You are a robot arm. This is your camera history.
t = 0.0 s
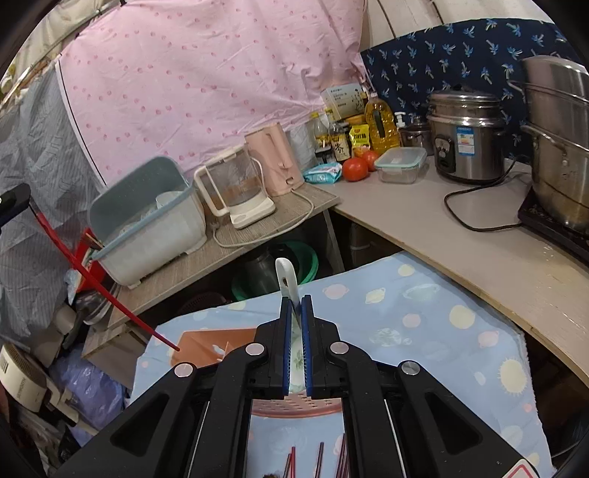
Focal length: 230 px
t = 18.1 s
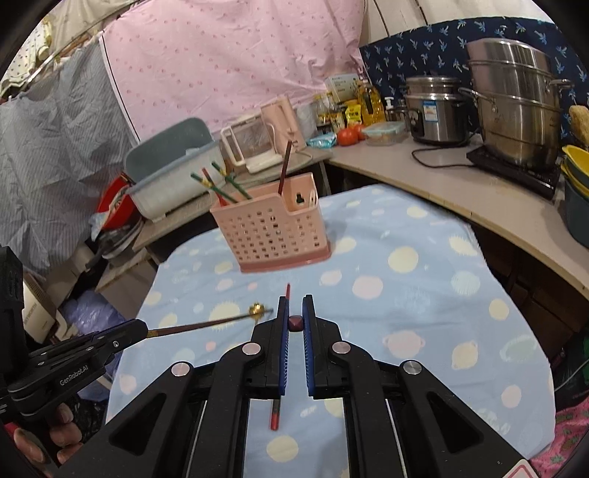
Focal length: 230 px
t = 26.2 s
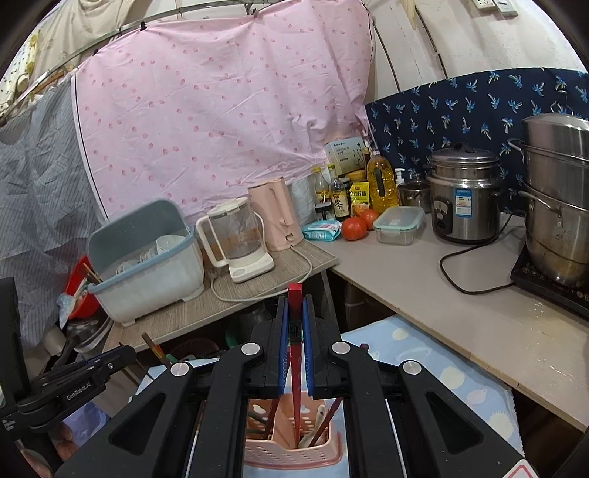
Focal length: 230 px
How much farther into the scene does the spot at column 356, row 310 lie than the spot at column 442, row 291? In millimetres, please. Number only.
414
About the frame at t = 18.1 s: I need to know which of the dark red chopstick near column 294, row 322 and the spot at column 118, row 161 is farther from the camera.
spot at column 118, row 161
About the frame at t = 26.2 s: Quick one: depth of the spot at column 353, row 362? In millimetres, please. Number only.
68
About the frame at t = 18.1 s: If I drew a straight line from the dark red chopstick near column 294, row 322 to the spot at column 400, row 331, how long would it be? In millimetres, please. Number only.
201
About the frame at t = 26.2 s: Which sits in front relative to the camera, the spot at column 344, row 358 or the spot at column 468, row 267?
spot at column 344, row 358
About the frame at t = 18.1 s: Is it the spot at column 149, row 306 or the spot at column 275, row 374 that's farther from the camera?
spot at column 149, row 306
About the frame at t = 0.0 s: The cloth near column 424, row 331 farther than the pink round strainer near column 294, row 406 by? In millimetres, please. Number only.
61
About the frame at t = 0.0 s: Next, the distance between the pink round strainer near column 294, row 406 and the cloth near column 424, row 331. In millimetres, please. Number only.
216
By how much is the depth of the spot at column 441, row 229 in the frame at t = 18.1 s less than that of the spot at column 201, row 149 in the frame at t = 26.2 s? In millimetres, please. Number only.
390
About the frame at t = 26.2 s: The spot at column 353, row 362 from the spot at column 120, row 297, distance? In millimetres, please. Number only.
711
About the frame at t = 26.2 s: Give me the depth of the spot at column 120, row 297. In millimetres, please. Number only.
518
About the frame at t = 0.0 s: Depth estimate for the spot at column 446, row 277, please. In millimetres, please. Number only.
351
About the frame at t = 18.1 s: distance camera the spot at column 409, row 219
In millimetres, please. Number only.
438
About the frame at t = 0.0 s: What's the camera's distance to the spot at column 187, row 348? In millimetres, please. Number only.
248
